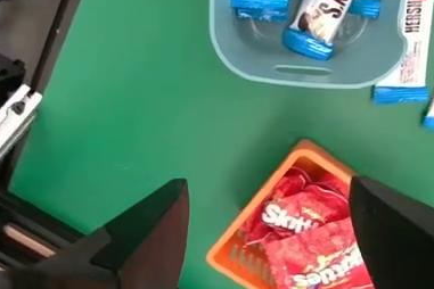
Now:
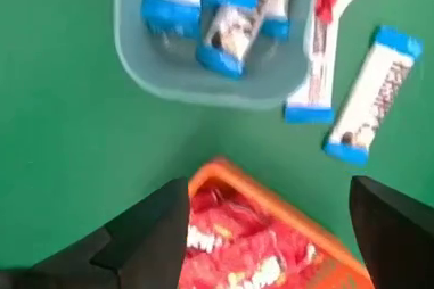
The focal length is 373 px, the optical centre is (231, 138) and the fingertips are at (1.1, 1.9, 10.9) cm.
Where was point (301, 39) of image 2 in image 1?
[394, 19]
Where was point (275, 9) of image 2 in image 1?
out of view
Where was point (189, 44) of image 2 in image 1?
[277, 30]
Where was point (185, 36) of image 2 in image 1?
[272, 22]
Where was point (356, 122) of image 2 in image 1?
out of view
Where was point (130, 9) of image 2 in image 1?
out of view
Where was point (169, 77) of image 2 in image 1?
[259, 64]
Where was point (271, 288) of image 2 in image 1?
[360, 271]
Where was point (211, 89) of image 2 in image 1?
[300, 73]
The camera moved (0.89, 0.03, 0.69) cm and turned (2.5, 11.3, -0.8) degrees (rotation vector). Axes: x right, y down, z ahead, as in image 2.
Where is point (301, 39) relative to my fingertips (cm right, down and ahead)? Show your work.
Match in image 1: (394, 19)
Lens distortion: small, but the parallax is too slight for a reliable depth
Depth by eye ≈ 21.5 cm
Right of the camera = (x − centre x) × depth ÷ focal length = (301 − 231) × 21.5 ÷ 373 = 4.0 cm
Down from the camera = (y − centre y) × depth ÷ focal length = (39 − 138) × 21.5 ÷ 373 = -5.7 cm
From the fingertips = (right, down, depth) − fingertips = (4.0, -5.7, 21.5) − (1.1, 1.9, 10.9) = (2.9, -7.6, 10.6) cm
Between the fingers? no
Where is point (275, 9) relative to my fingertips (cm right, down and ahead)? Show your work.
Match in image 1: out of view, so can't triangulate
Depth by eye ≈ 22.6 cm
Right of the camera = (x − centre x) × depth ÷ focal length = (275 − 231) × 22.6 ÷ 373 = 2.7 cm
Down from the camera = (y − centre y) × depth ÷ focal length = (9 − 138) × 22.6 ÷ 373 = -7.8 cm
From the fingertips = (right, down, depth) − fingertips = (2.7, -7.8, 22.6) − (1.1, 1.9, 10.9) = (1.6, -9.7, 11.7) cm
Between the fingers? no
